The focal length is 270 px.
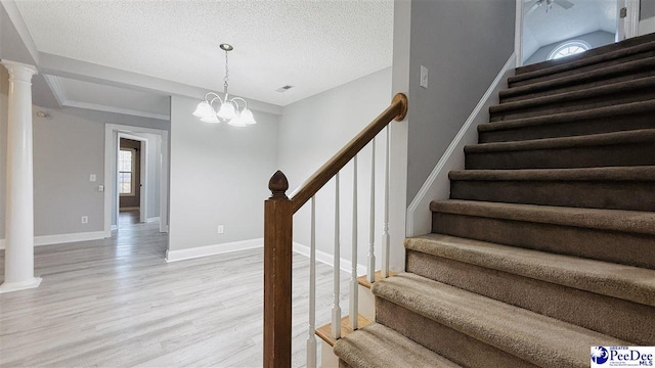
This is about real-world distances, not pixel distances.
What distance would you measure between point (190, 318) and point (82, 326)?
0.78m

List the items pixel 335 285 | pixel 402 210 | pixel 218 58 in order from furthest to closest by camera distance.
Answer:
1. pixel 218 58
2. pixel 402 210
3. pixel 335 285

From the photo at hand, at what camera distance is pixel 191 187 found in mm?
3973

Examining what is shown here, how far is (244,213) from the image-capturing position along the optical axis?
4527 mm

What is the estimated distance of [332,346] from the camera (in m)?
1.26

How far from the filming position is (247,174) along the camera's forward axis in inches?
179

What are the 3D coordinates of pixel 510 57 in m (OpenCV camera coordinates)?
(1.67, -1.15, 2.47)

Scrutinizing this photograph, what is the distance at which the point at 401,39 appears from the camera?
1511 mm

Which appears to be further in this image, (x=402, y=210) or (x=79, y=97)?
(x=79, y=97)

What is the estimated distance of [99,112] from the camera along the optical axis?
492 centimetres

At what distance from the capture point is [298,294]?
2.74 meters

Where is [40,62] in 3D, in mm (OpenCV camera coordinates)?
(-2948, -1245, 2777)

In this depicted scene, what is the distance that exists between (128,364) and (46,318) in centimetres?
115

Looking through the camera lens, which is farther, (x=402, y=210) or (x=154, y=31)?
(x=154, y=31)

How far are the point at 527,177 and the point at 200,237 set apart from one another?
4.02 meters

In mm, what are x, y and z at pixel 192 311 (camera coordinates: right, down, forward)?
(-1190, 1126, 2391)

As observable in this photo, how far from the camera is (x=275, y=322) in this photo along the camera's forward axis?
1.03 metres

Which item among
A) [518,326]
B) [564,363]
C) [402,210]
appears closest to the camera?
[564,363]

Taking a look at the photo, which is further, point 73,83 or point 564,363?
point 73,83

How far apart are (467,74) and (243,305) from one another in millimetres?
2696

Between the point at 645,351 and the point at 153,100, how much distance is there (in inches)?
218

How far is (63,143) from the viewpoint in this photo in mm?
4605

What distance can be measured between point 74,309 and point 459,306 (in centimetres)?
309
